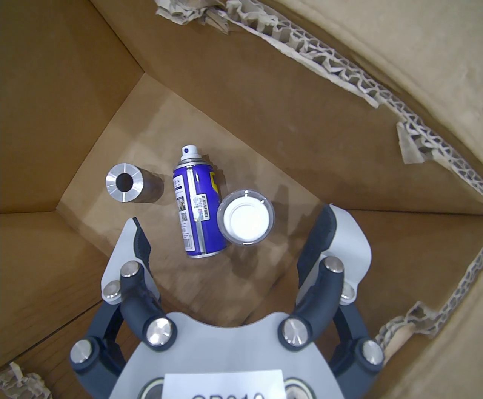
What distance is there between the short metal cylinder at <128, 183> and the blue spray can at <197, 193>? (in meters)
=> about 0.073m
What's the span of the blue spray can along its longest direction? (in meters)
=> about 0.110m
Depth reading at the short metal cylinder at <128, 183>? (in meters)
=> about 0.182m
